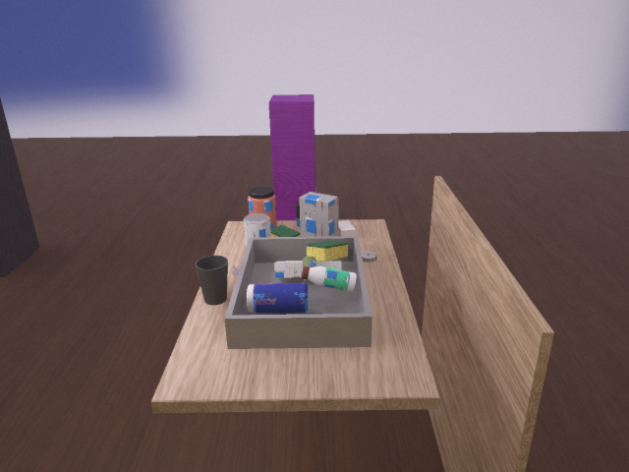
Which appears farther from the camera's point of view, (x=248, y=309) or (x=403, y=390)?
(x=248, y=309)

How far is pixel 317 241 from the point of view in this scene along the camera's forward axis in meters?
1.389

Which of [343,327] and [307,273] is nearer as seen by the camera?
[343,327]

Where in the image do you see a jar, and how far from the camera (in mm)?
[262, 203], 1573 mm

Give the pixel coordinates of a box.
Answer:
(318,214)

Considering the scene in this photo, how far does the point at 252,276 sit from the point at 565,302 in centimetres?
176.2

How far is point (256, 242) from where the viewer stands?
1.391 metres

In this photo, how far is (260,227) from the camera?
1.415 metres

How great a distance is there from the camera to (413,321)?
1146 millimetres

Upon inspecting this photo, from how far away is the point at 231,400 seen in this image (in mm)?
927

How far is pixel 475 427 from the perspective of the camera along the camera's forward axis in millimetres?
1239

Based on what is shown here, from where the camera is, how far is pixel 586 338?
215.9 cm

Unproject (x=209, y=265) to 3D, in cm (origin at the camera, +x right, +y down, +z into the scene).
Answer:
(-25.6, 7.3, 124.5)

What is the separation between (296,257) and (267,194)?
266 millimetres

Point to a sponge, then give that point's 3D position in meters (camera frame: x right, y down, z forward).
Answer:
(327, 250), at (0.032, 0.036, 1.262)

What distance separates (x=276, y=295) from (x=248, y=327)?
12.2cm

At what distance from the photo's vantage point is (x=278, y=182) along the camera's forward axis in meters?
2.725

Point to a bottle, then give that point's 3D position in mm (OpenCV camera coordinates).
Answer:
(330, 277), at (36, 96, 1164)

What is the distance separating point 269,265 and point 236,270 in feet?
0.301

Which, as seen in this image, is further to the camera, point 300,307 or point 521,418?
point 300,307

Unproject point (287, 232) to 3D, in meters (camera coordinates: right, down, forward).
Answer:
(-0.082, -0.010, 1.525)
